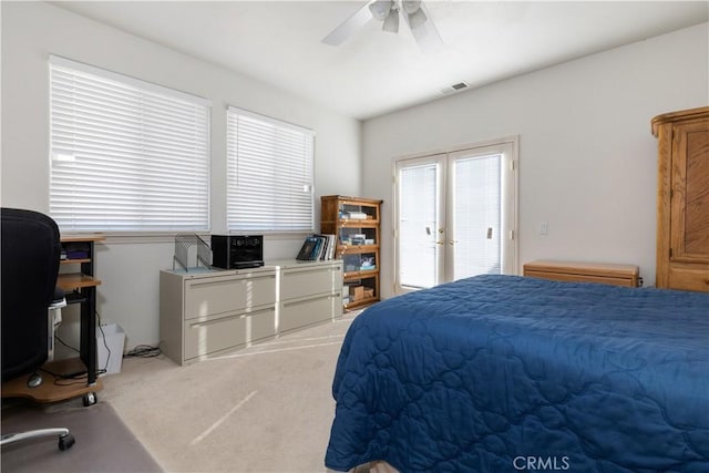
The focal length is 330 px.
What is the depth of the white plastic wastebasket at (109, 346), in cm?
238.9
